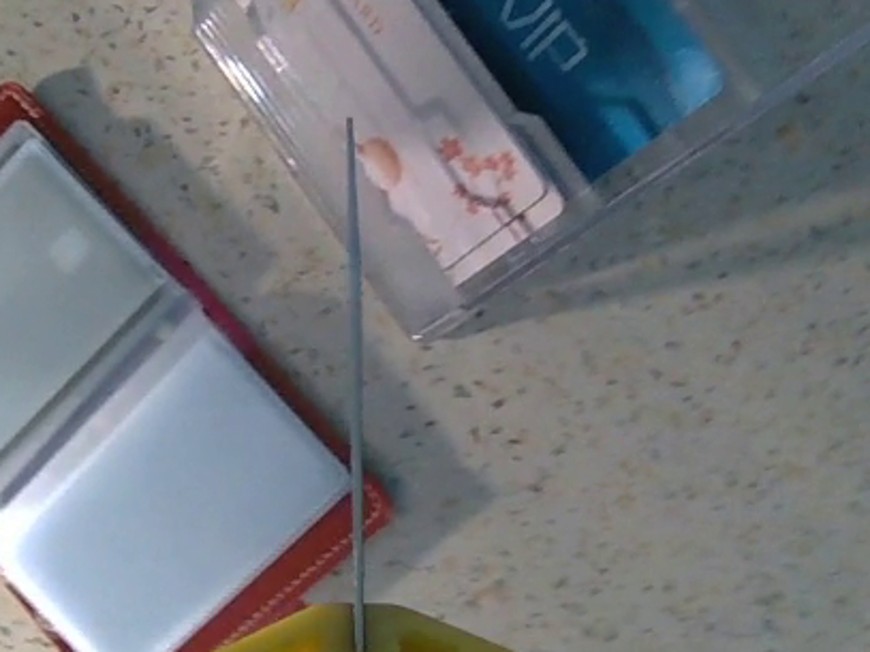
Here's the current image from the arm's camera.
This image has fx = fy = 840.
Input: If someone slid the holder at pixel (71, 394) over to the whitish-pink VIP card at pixel (398, 105), would it travel up or down in the frame?
Output: up
Input: Does the holder at pixel (71, 394) show up to the right of the hand in the frame?
Output: no
Input: Toward which side of the frame must the holder at pixel (71, 394) be moved to get to the whitish-pink VIP card at pixel (398, 105)? Say left or right.
Output: right
